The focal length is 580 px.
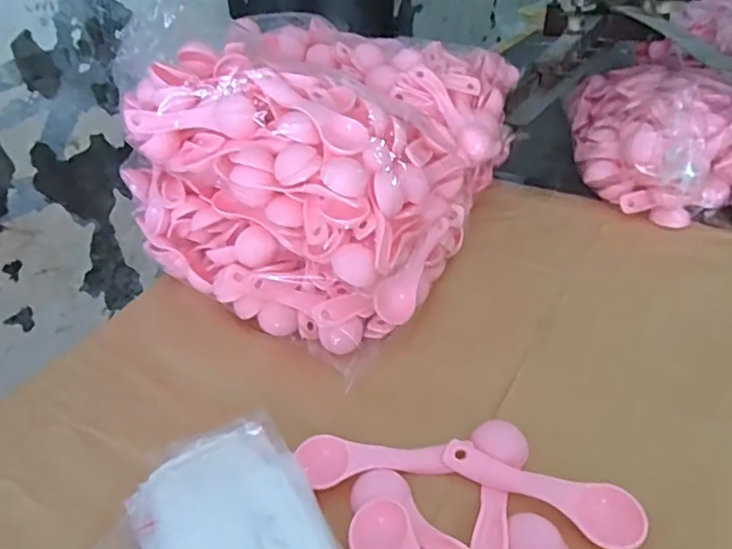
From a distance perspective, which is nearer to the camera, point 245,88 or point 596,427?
point 596,427

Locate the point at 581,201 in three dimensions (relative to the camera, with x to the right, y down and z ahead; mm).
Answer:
(229, -77, 627)

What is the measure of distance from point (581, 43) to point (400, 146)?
0.456 m

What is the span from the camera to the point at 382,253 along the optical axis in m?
0.427

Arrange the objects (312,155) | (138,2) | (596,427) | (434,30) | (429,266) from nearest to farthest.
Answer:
1. (596,427)
2. (312,155)
3. (429,266)
4. (138,2)
5. (434,30)

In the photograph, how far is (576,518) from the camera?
32.5 centimetres

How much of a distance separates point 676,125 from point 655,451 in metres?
0.313

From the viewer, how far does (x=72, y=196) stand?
38.42 inches

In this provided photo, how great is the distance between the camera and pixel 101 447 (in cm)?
39.2

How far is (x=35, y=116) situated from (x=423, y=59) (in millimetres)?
645

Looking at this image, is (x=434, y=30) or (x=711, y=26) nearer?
(x=711, y=26)

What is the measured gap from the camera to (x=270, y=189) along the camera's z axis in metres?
0.457

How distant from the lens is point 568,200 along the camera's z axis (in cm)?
63.0

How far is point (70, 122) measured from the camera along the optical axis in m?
0.945

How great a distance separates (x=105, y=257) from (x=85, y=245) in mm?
48

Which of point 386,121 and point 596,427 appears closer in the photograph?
point 596,427

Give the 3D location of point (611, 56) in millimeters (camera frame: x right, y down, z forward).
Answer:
(404, -359, 973)

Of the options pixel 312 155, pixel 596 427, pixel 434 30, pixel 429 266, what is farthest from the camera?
pixel 434 30

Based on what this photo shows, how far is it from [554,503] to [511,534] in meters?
0.034

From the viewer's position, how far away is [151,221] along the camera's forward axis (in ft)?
1.706

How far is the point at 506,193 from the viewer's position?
63.7cm

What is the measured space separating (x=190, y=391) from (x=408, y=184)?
229mm

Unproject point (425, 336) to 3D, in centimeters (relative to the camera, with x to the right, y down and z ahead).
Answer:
(4.6, 4.8, 45.4)
